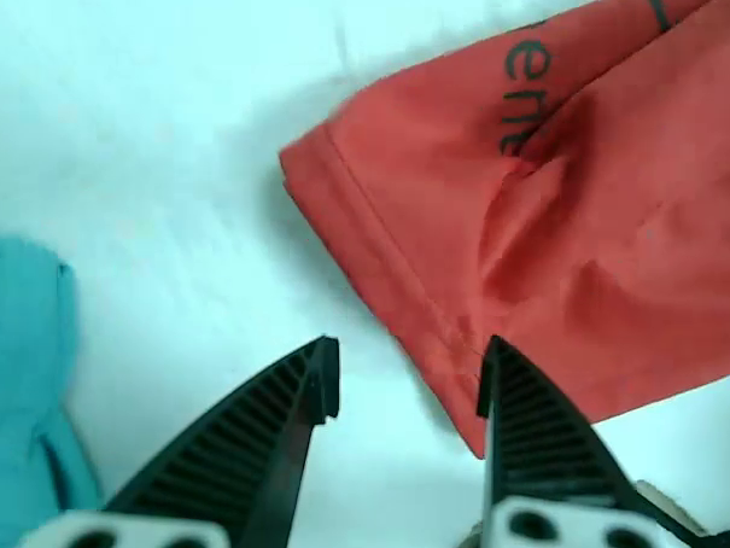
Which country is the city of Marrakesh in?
Marrakesh is in Morocco.
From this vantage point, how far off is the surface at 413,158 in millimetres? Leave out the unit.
177
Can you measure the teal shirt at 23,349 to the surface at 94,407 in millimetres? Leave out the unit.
58
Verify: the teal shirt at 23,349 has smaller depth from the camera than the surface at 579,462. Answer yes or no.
No
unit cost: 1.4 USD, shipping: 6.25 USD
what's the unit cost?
The unit cost is 1.4 USD.
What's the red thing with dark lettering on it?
It's a piece of red fabric with a stitched hem, possibly a garment.
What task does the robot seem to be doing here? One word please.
Grasping
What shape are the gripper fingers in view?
They're long and tapered, with ridges along them.
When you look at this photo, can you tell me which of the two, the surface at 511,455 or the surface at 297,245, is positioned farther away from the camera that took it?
surface at 297,245
